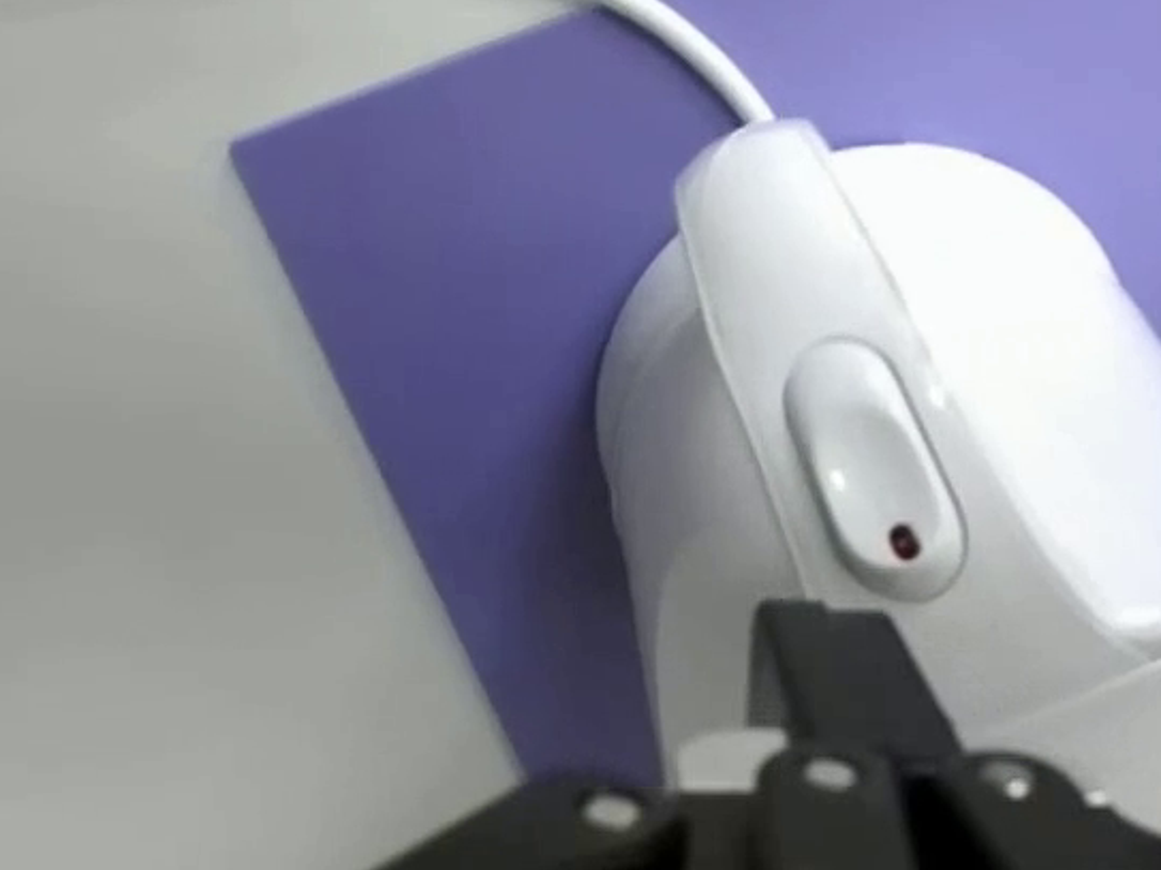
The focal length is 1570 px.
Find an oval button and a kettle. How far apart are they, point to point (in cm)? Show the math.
Oval button: pixel (862, 439), depth ≈ 21.8 cm
Kettle: pixel (1076, 336), depth ≈ 28.2 cm
Difference across the image ≈ 5.6 cm
Depth difference = 28.2 - 21.8 = 6.4 cm
Distance = √(difference across the image² + depth difference²) = √(5.6² + 6.4²) = 8.5 cm
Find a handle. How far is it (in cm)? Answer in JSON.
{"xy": [764, 242], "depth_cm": 24.5}
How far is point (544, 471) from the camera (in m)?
0.413
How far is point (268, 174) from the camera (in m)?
0.364
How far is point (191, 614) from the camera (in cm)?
43.6
